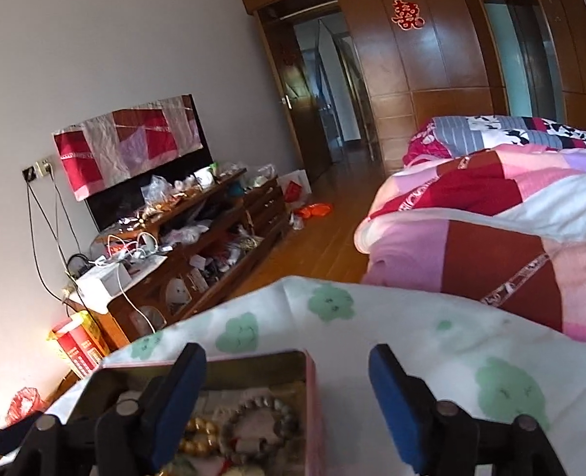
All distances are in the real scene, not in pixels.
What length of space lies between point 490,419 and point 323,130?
153.48 inches

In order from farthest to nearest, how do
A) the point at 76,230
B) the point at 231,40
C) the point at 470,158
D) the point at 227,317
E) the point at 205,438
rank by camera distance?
the point at 231,40 → the point at 76,230 → the point at 470,158 → the point at 227,317 → the point at 205,438

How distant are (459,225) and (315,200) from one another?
7.404 feet

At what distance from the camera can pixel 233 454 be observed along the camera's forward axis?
0.491ft

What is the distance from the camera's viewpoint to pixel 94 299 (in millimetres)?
961

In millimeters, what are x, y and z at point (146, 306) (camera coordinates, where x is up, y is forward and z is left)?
(-267, 1086, 593)

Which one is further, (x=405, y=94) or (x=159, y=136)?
(x=405, y=94)

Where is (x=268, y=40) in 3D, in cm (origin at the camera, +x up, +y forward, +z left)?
(209.7, 266.3, 23.4)

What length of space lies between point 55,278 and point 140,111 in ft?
3.167

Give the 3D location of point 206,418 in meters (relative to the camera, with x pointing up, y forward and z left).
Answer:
(-0.138, 0.194, 0.067)

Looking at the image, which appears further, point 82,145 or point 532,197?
point 82,145

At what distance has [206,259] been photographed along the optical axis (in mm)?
1497

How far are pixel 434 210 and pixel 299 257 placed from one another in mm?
1286

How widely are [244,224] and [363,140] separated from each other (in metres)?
2.882

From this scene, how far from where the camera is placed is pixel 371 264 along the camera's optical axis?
514mm

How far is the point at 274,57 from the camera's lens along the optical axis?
274.6 centimetres

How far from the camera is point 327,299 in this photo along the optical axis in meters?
0.294

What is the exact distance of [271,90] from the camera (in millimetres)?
2837

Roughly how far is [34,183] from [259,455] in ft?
4.981

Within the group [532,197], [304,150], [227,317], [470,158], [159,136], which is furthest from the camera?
[304,150]

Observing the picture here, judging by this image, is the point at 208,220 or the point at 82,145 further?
the point at 208,220

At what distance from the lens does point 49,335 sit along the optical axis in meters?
0.991

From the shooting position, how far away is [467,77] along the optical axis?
2089 millimetres
